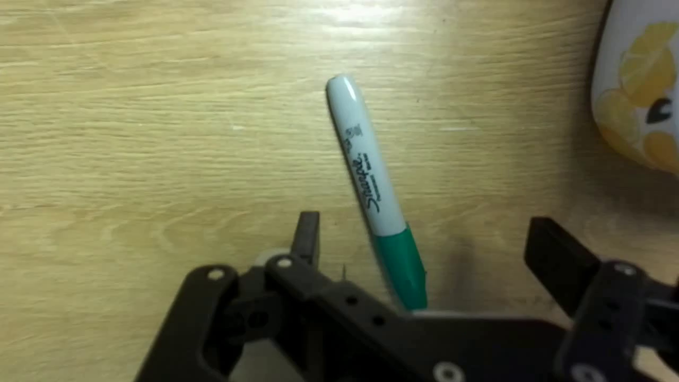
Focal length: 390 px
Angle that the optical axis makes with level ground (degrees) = 76 deg
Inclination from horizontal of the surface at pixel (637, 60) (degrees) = 88 deg
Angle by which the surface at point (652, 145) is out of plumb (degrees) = 1 deg
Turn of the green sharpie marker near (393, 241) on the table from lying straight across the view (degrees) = 69 deg
